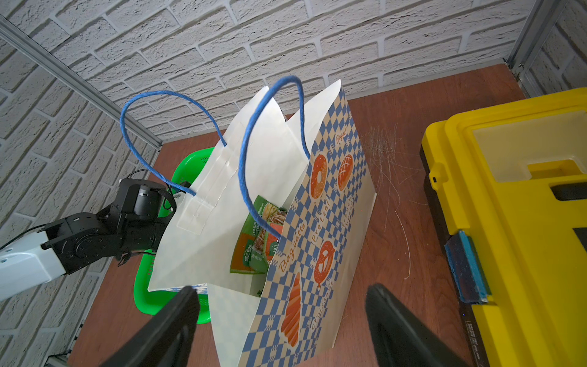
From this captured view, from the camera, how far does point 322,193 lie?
234mm

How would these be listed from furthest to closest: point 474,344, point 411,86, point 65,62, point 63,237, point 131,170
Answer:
1. point 131,170
2. point 65,62
3. point 411,86
4. point 63,237
5. point 474,344

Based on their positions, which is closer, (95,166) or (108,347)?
(108,347)

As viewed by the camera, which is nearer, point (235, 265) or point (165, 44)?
point (235, 265)

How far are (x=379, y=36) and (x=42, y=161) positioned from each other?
993 mm

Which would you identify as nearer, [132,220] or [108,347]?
[132,220]

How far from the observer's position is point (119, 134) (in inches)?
31.51

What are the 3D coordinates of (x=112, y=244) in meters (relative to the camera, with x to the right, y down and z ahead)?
(-0.280, 0.097, 0.335)

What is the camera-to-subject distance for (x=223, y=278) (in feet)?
1.027

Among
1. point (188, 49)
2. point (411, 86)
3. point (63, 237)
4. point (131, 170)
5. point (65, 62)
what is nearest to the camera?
point (63, 237)

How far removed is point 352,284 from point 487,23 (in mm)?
571

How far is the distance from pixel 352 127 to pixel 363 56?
35.1 centimetres

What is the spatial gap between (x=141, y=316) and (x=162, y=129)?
24.83 inches

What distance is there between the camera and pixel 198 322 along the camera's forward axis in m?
0.089

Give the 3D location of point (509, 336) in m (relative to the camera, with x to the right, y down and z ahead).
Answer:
(0.196, 0.126, 0.179)

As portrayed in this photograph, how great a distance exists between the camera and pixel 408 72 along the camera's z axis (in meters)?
0.533

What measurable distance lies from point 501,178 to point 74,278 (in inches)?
40.90

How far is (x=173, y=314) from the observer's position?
0.074 metres

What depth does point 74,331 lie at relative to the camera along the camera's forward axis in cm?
65.0

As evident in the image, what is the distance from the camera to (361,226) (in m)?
0.369

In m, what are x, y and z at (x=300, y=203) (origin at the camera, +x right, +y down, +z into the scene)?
(0.014, 0.020, 0.196)

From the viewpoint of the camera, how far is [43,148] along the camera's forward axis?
2.036ft

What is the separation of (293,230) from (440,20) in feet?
1.782
